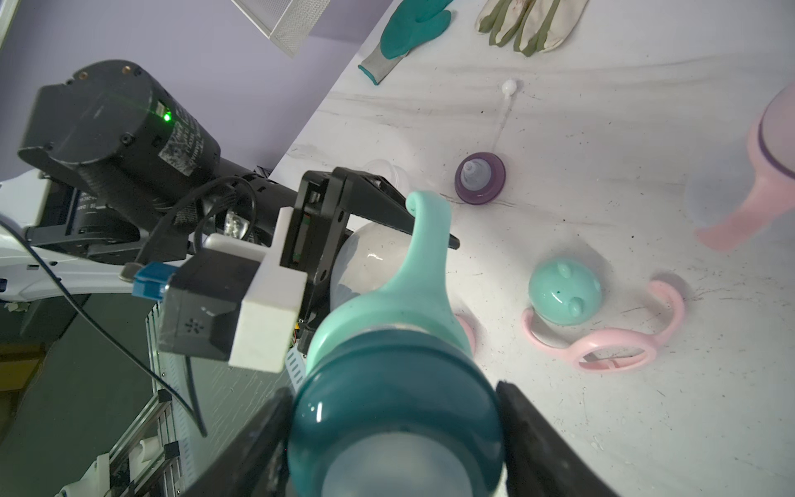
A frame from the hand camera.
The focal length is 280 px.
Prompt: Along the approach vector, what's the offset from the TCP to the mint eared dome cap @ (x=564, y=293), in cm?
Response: Around 16.1 centimetres forward.

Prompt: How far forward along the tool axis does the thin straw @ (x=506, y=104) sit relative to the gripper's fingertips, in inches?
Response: Close to 14.5 inches.

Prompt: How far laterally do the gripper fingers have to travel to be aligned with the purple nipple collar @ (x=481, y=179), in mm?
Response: Roughly 111 millimetres to the right.

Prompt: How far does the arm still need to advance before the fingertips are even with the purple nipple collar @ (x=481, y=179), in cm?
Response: 29.4 centimetres more.

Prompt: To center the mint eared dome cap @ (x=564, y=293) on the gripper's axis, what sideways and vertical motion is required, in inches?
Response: You'd move 6.5 inches to the right and 2.9 inches down.

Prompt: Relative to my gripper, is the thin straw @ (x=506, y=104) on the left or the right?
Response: From what I can see, right.

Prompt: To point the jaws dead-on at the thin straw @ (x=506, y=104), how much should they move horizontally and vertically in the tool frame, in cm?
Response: In the end effector's frame, pointing the fingers straight at the thin straw @ (x=506, y=104) calls for a shift of 15.6 centimetres to the right and 7.5 centimetres up.

